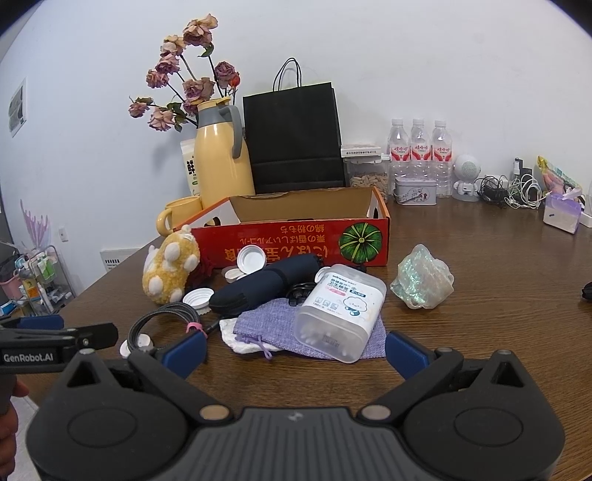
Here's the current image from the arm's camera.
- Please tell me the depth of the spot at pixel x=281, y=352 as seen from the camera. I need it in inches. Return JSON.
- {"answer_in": 10}
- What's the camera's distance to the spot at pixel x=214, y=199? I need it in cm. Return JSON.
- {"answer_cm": 63}
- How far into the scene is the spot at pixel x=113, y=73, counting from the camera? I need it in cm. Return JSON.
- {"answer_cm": 74}
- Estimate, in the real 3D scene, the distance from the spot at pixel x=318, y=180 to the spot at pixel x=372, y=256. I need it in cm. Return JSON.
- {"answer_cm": 40}
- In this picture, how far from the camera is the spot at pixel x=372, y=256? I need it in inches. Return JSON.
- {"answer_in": 14}
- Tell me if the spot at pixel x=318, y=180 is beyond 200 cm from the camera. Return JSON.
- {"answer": false}
